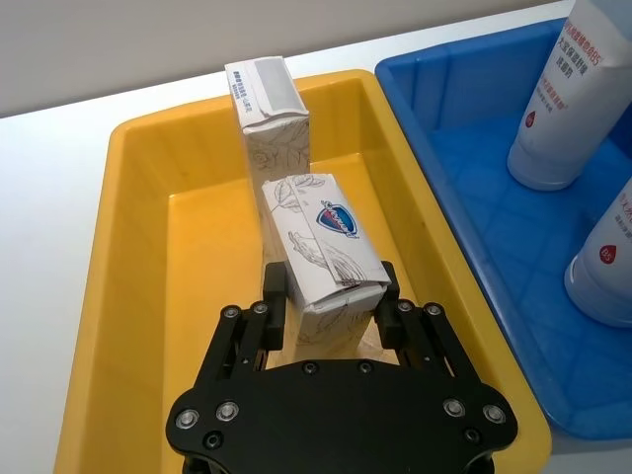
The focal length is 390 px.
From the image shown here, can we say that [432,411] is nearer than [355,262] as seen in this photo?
Yes

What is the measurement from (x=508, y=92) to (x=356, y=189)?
0.137 metres

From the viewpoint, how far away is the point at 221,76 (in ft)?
1.290

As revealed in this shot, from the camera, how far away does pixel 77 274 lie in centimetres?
27.9

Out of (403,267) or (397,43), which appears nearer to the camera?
(403,267)

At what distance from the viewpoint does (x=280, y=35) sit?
392mm

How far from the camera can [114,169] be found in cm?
23.4

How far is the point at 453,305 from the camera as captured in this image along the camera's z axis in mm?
173

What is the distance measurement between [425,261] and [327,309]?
8.0cm

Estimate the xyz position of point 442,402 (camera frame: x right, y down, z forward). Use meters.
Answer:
(0.035, 0.045, 0.106)

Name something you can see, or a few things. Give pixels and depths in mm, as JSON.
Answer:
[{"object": "small cream carton", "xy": [325, 252], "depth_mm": 151}, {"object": "yellow tray", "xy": [149, 257], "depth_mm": 245}]

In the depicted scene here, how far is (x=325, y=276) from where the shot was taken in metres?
0.146

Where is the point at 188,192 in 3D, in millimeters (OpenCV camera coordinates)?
(-99, -35, 301)

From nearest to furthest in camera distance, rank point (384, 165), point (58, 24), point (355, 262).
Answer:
point (355, 262) < point (384, 165) < point (58, 24)

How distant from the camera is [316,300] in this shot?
14.3cm

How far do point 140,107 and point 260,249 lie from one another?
0.714 feet

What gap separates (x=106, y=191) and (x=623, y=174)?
0.343 meters

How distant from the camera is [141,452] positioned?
7.31 inches
